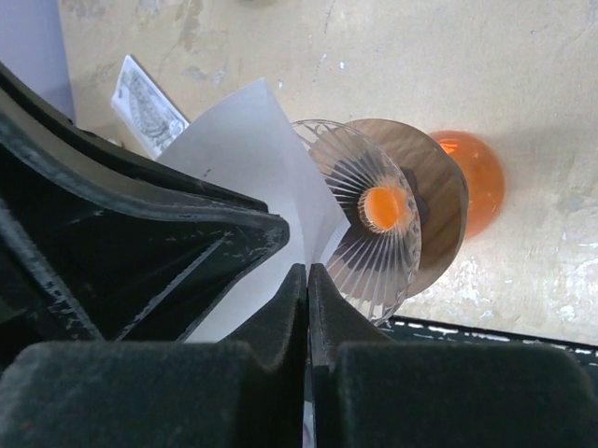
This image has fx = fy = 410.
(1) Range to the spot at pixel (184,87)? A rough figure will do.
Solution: 49 cm
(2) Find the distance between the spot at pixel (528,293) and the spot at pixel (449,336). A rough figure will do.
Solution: 8 cm
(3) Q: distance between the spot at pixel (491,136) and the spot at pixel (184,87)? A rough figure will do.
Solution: 35 cm
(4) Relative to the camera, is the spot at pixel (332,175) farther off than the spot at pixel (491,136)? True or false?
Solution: false
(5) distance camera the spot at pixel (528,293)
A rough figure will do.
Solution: 31 cm
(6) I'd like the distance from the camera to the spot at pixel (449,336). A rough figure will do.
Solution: 35 cm
